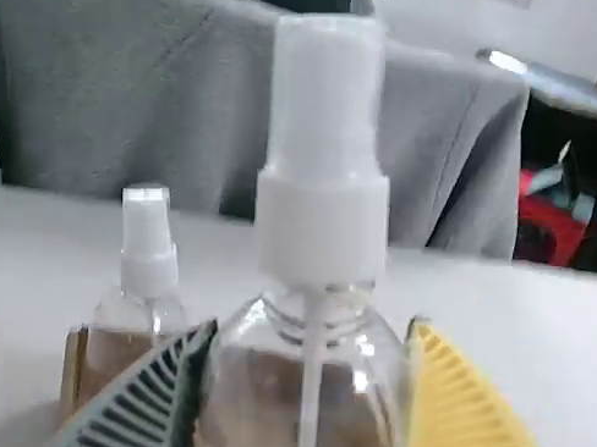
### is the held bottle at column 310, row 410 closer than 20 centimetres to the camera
yes

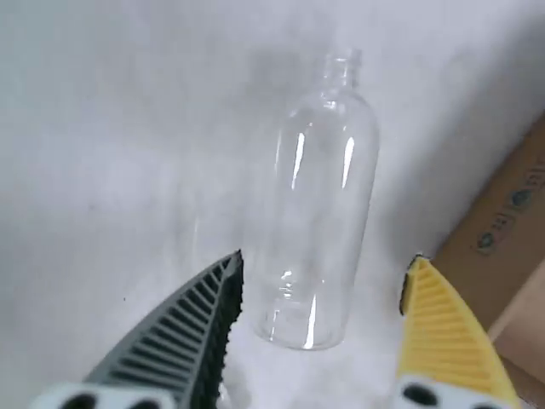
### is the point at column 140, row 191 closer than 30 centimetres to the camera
yes

